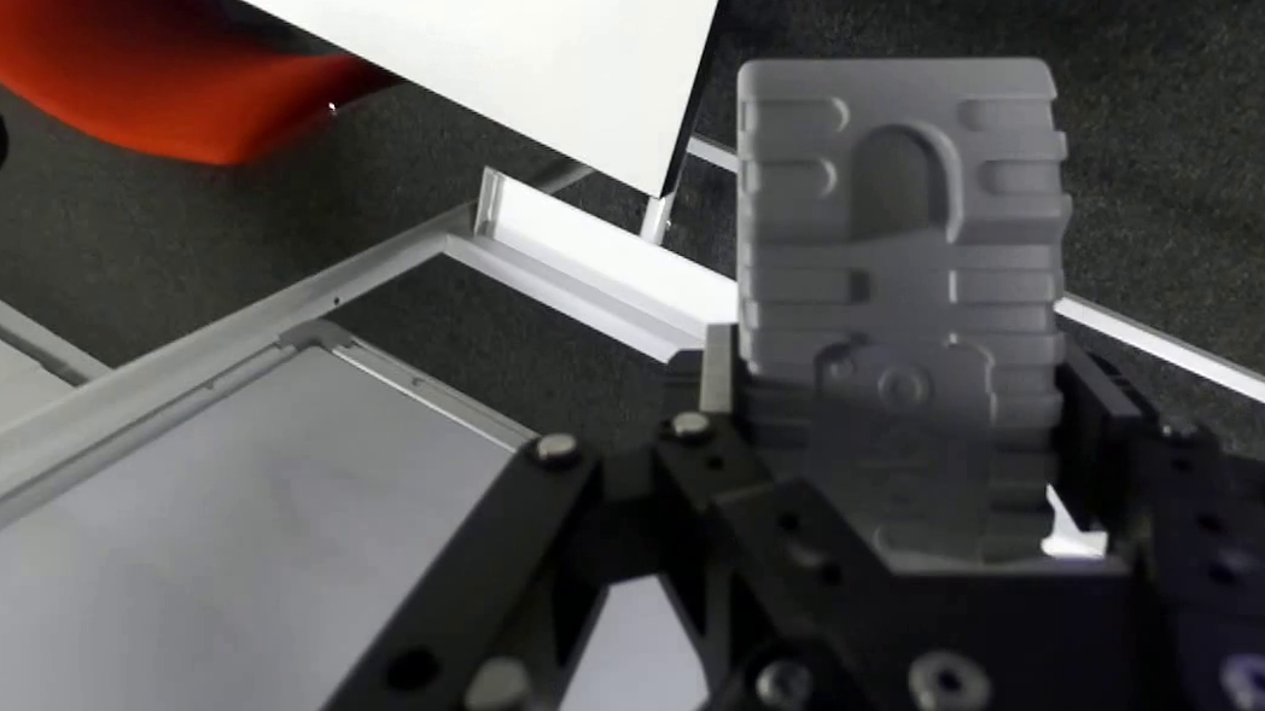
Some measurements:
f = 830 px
Input: Looking at the grey ribbed board eraser, how wide is it?
Output: ~2.1 in
Input: Need the grey ribbed board eraser's length.
Output: ~3.3 in
